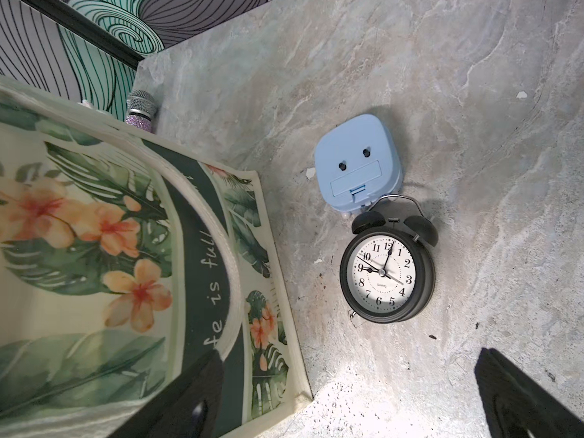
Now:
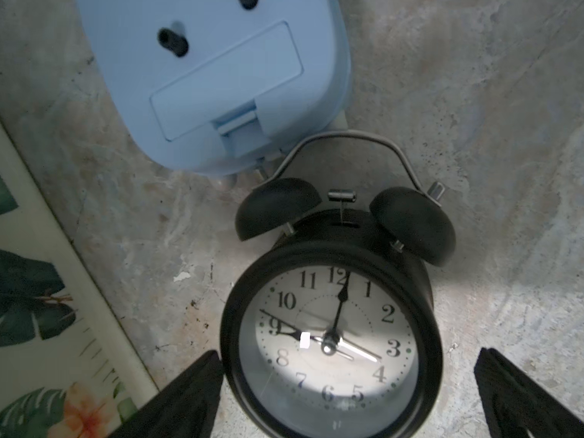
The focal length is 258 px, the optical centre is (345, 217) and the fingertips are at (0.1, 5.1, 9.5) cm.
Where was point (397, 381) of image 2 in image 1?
[408, 295]
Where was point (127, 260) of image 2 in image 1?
[296, 252]
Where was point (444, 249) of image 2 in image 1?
[433, 240]
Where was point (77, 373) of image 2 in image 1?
[268, 298]
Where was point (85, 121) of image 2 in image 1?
[294, 193]
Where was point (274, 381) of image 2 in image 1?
[357, 293]
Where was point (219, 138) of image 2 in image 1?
[351, 195]
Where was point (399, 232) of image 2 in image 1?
[413, 231]
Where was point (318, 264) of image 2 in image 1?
[381, 239]
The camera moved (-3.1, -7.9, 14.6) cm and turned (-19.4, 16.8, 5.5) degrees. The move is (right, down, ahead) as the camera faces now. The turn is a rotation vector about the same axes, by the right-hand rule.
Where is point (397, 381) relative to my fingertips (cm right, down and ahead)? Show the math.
In image 1: (408, 295)
Lens distortion: small
Without the rotation = (408, 295) rotated by (19.4, -16.8, -5.5) degrees = (332, 202)
Disparity in y = 202 - 381 = -179 px
Pixels from centre = 202 - 217 = -15 px
Depth = (focal length * move down - pixels from centre * move ahead) / disparity = (258 * (-7.9) - (-15) * 14.6) / (-179) = (-2038.2 - (-219)) / (-179) = -1819.2 / (-179) = 10.2 cm
Right of the camera: about 2.1 cm
Down from the camera: about 6.0 cm
From the fingertips = (right, down, depth) - fingertips = (2.1, 6.0, 10.2) - (0.1, 5.1, 9.5) = (2.0, 0.9, 0.7) cm
Between the fingers? maybe
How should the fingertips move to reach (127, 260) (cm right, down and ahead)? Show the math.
In image 1: (296, 252)
Lens distortion: small
Without the rotation = (296, 252) rotated by (19.4, -16.8, -5.5) degrees = (209, 171)
Disparity in y = 171 - 260 = -89 px
Pixels from centre = 171 - 217 = -46 px
Depth = (focal length * move down - pixels from centre * move ahead) / disparity = (258 * (-7.9) - (-46) * 14.6) / (-89) = (-2038.2 - (-671.6)) / (-89) = -1366.6 / (-89) = 15.4 cm
Right of the camera: about -13.1 cm
Down from the camera: about 2.4 cm
From the fingertips = (right, down, depth) - fingertips = (-13.1, 2.4, 15.4) - (0.1, 5.1, 9.5) = (-13.2, -2.7, 5.9) cm
Between the fingers? no
